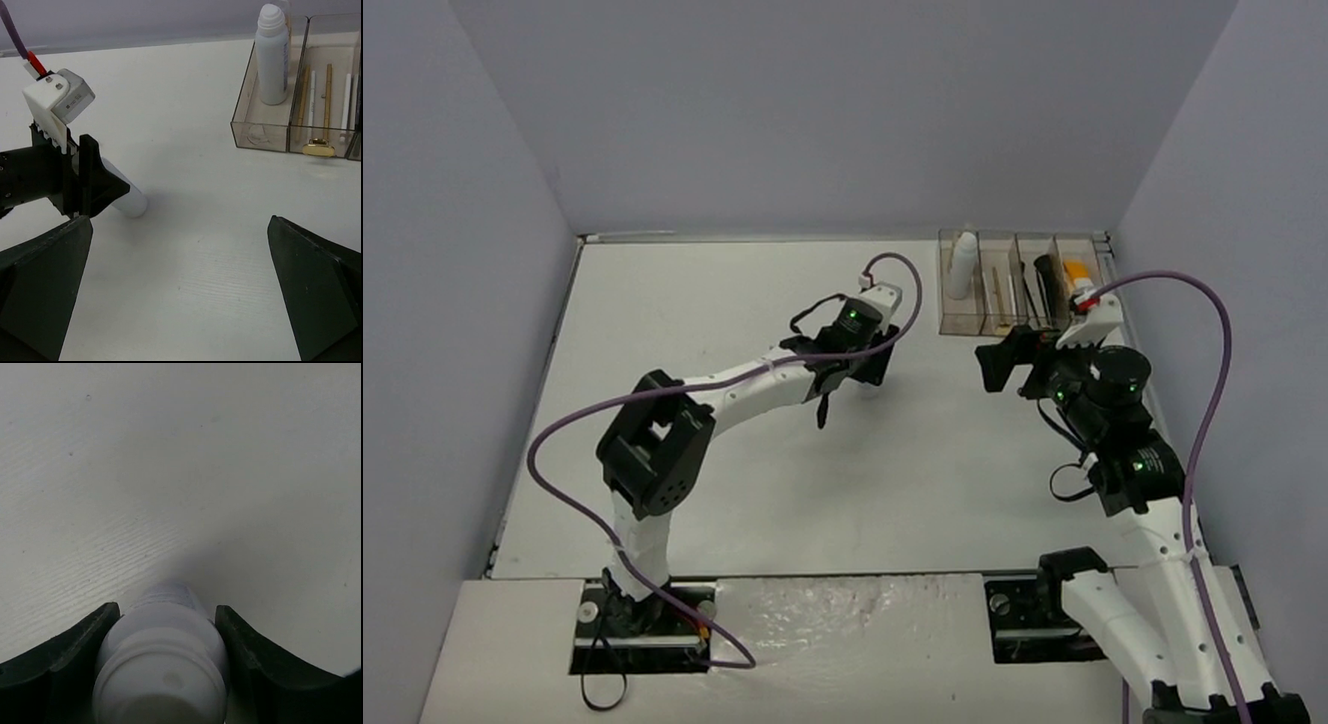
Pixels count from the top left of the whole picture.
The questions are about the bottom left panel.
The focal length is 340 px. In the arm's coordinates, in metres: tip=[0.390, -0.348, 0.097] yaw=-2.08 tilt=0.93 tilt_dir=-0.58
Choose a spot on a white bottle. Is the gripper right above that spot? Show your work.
White bottle: at (161, 705)
Where the gripper would land: (168, 612)
Gap right in the picture ≈ -0.005 m
Gap up in the picture ≈ -0.016 m
Picture right, in the arm's axes = (cos(yaw), sin(yaw)) = (cos(-2.08), sin(-2.08)) = (-0.487, -0.873)
Picture up, in the arm's axes = (-sin(yaw), cos(yaw)) = (0.873, -0.487)
Move = gap right × picture right + gap up × picture up = -0.005 × (-0.487, -0.873) + (-0.016) × (0.873, -0.487) = (-0.012, 0.012) m
New position = tip + move = (0.390, -0.348) + (-0.012, 0.012) = (0.378, -0.336) m
Distance to move = √((-0.012)² + 0.012²) = 0.017 m
Lined up (within 0.02 m)? 0.017 < 0.02, so yes
